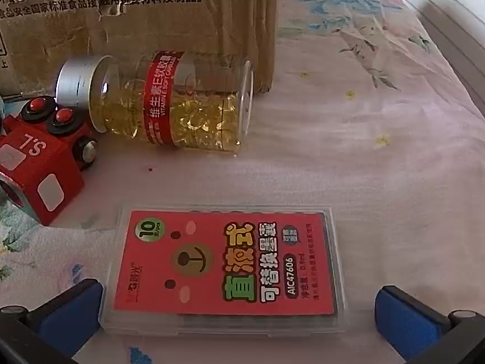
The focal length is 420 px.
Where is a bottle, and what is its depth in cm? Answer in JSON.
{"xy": [166, 97], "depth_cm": 17.9}
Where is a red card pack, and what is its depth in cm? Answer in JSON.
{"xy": [250, 270], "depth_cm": 15.1}
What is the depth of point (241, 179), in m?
0.20
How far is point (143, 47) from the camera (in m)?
0.21
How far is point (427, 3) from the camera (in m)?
0.48
